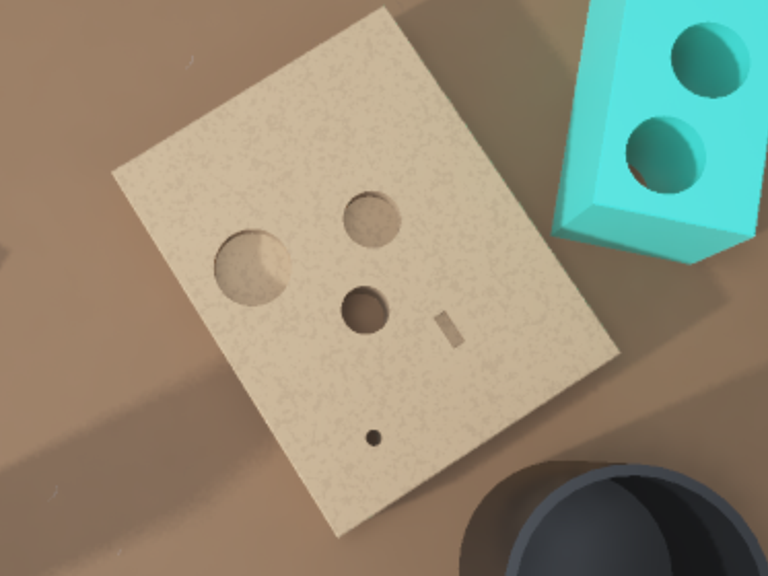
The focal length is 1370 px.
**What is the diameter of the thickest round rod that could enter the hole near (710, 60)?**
0.024 m

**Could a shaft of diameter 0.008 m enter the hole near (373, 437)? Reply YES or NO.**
NO

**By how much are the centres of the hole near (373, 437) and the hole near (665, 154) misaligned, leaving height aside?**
0.120 m

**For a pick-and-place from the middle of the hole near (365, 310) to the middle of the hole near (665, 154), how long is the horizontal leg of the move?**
0.098 m

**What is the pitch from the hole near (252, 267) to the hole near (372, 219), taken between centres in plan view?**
0.042 m

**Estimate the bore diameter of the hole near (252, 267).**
0.026 m

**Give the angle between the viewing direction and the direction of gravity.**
8 deg

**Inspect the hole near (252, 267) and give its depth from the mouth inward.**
0.009 m

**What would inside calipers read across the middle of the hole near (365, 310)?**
0.016 m

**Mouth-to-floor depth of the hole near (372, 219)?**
0.011 m

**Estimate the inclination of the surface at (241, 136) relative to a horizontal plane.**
0 deg

